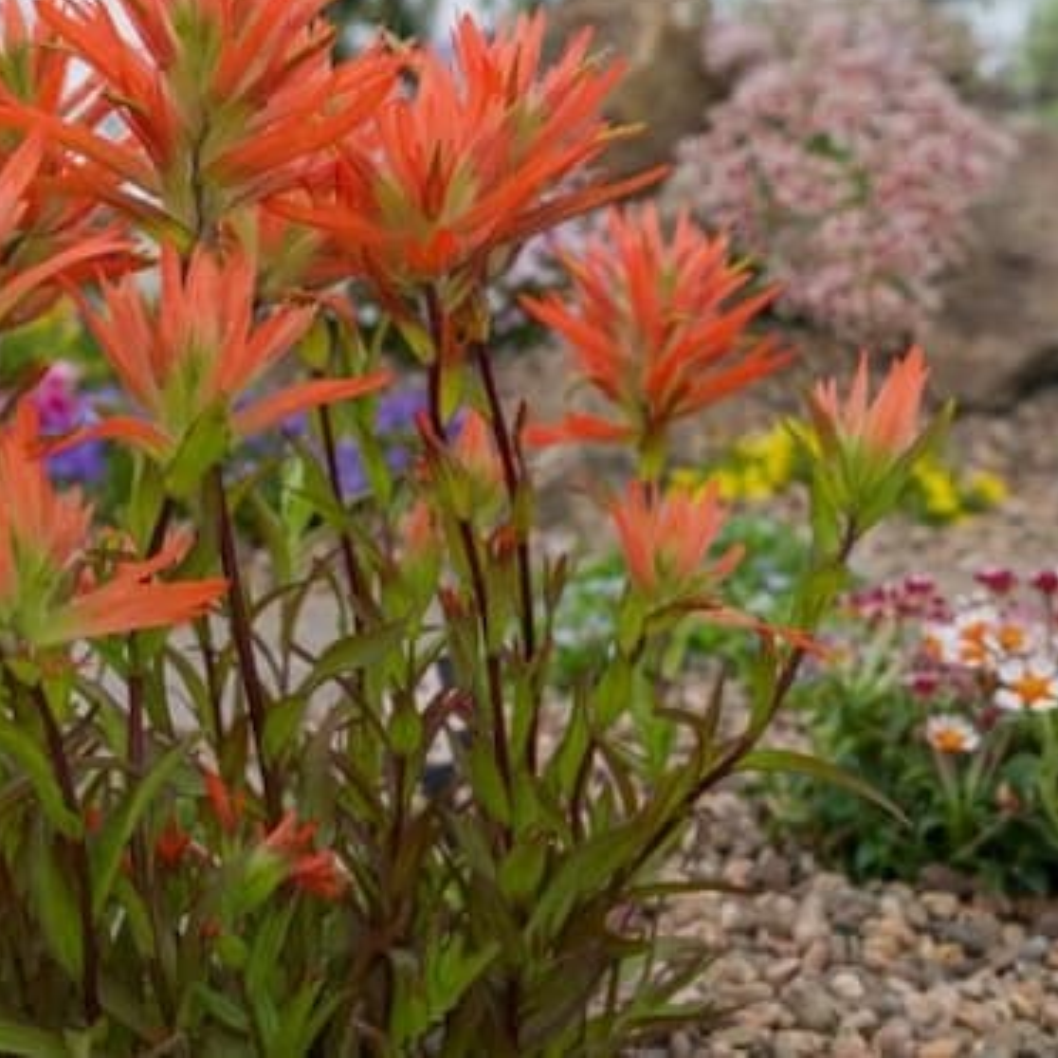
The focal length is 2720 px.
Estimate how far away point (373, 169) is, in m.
0.951
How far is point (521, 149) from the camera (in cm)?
95.8
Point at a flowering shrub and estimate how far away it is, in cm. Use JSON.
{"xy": [843, 129], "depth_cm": 296.0}
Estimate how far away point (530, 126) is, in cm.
96.2
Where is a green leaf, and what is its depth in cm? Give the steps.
Position in the image: (129, 820)
Edges: (98, 902), (174, 746)
Apparent size = √((174 - 98)² + (902 - 746)²) = 174 px
Physical size ≈ 5.9 cm
Distance from the camera = focal length · physical size / apparent size = 2720 · 5.9 / 174 = 92.2 cm
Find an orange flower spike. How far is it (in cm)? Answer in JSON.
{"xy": [15, 558], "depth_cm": 87.6}
